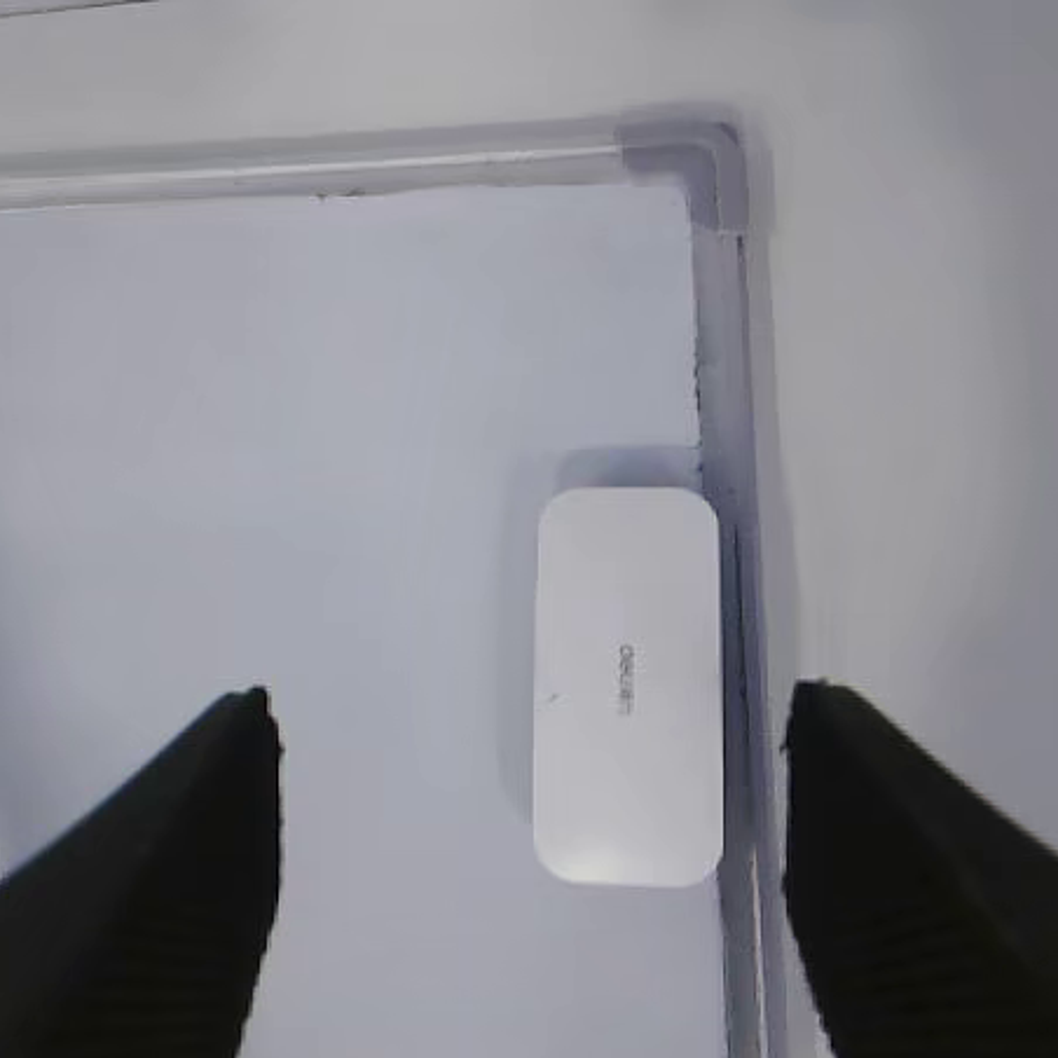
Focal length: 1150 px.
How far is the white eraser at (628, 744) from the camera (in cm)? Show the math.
Real span ≈ 13.0 cm
Edge pixels: (628, 490), (628, 883)
Apparent span = 883 - 490 = 393 px
Depth = focal length · real span / apparent span = 1150 · 13.0 / 393 = 38.0 cm
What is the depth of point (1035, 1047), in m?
0.068
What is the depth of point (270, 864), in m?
0.114
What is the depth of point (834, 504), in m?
0.414
